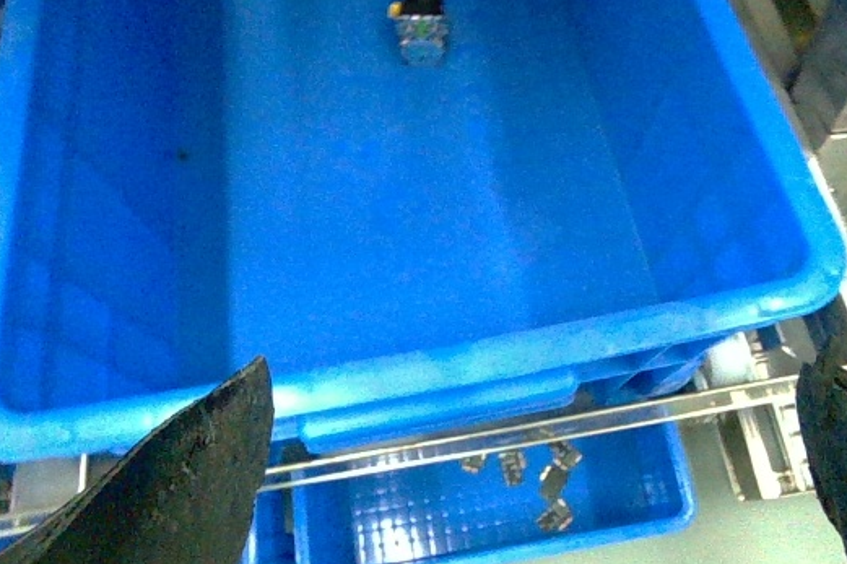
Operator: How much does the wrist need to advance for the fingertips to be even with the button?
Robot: 0.430 m
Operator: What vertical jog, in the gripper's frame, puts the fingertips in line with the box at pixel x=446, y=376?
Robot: 0.087 m down
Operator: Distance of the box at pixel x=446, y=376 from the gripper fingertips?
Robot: 0.134 m
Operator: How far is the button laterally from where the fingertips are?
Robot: 0.052 m left
